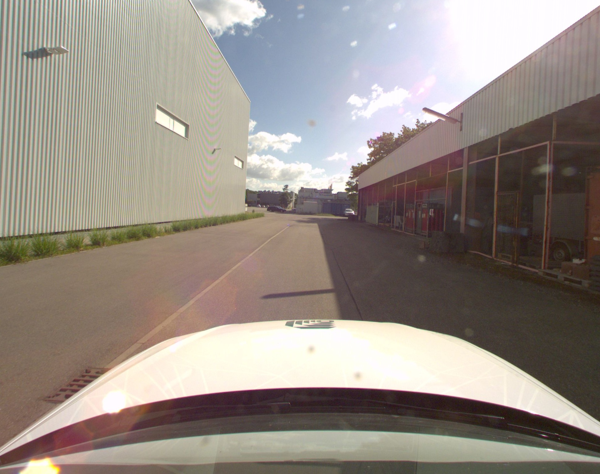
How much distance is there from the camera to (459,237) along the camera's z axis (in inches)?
417

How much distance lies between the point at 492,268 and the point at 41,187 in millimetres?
13696

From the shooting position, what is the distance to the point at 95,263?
278 inches

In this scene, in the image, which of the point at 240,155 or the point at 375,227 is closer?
the point at 375,227

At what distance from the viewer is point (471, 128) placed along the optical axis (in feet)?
33.5

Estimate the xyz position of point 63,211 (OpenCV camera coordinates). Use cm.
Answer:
(-829, -91, 1059)

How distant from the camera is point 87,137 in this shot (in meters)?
11.2

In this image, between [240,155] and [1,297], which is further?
[240,155]

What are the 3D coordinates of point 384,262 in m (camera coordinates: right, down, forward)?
(2.39, 0.71, 8.56)

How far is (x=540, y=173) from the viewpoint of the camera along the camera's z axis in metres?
21.4

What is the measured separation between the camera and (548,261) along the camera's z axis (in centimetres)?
842

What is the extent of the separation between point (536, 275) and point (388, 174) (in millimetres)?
15963

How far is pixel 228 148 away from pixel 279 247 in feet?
68.1

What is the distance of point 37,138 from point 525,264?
15046 mm

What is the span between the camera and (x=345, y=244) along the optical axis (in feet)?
41.4

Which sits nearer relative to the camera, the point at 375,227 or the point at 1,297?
the point at 1,297

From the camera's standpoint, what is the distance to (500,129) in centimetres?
859

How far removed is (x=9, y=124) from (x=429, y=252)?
13.6 m

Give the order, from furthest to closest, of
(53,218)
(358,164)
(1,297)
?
1. (358,164)
2. (53,218)
3. (1,297)

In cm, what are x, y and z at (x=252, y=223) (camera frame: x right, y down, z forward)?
(-391, -114, 2439)

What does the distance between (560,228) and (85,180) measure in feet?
53.4

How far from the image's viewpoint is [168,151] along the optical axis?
17400 millimetres

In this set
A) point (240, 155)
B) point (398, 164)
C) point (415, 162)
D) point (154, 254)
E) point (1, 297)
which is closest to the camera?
point (1, 297)
